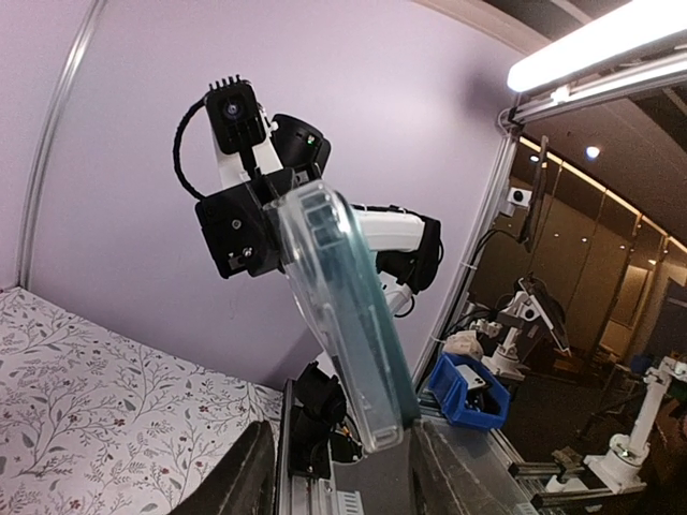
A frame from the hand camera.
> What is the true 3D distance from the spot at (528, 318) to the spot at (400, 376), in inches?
34.6
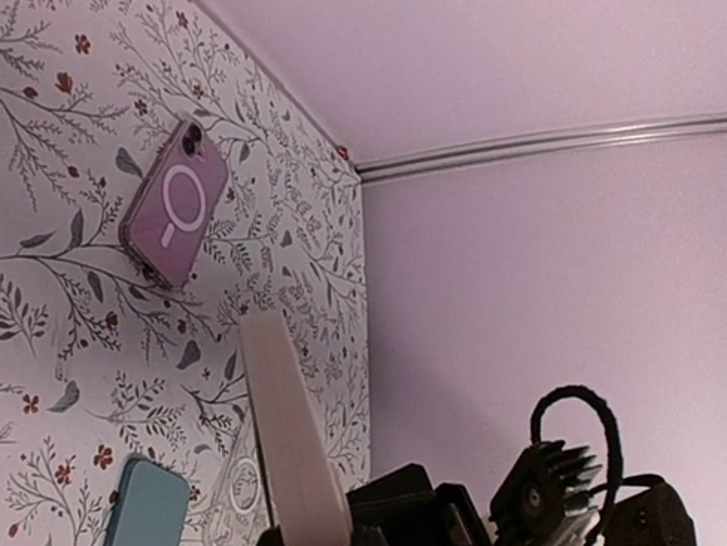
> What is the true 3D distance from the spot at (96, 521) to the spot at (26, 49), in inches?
12.3
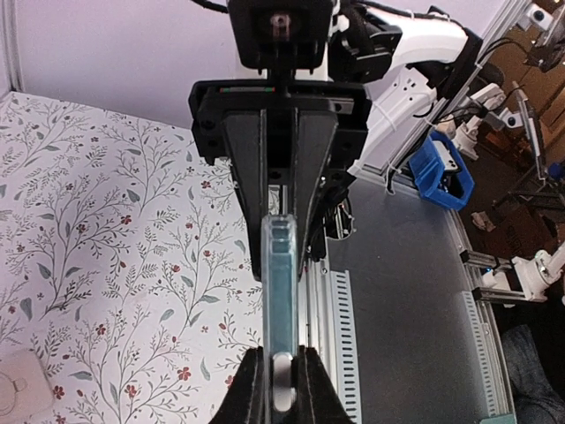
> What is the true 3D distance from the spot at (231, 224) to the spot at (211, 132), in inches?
13.9
